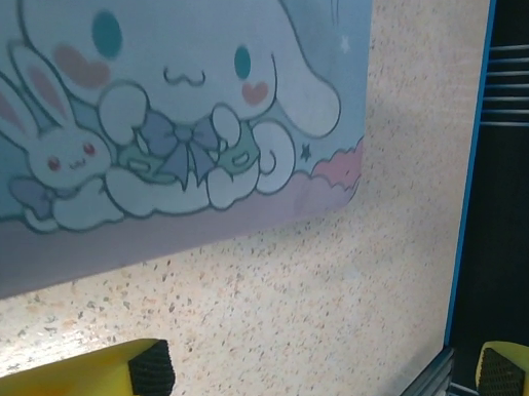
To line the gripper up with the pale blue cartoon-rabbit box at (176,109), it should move 3 cm to the left and 5 cm up.
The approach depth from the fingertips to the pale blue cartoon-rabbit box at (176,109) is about 2 cm.
